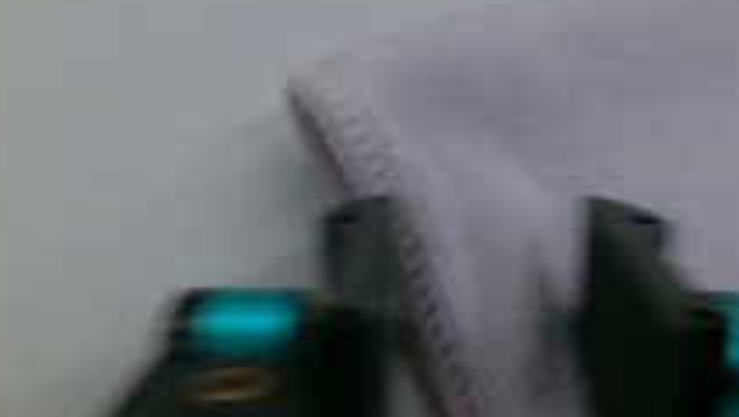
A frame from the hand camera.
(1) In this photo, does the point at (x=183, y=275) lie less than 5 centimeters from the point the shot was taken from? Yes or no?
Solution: no
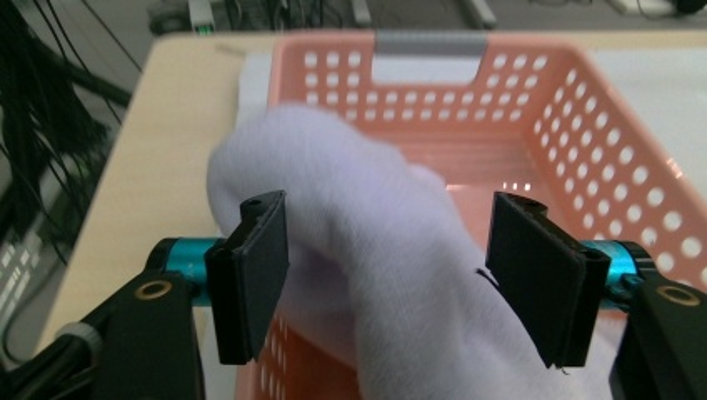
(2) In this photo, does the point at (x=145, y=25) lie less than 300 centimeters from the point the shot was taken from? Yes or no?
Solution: yes
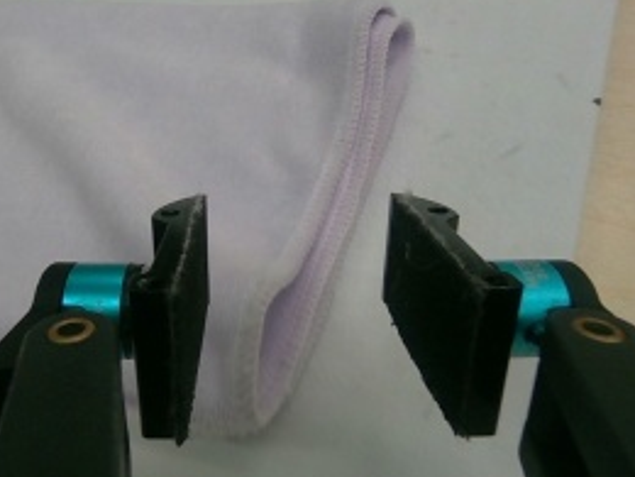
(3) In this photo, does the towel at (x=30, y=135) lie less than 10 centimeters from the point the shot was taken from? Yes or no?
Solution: no
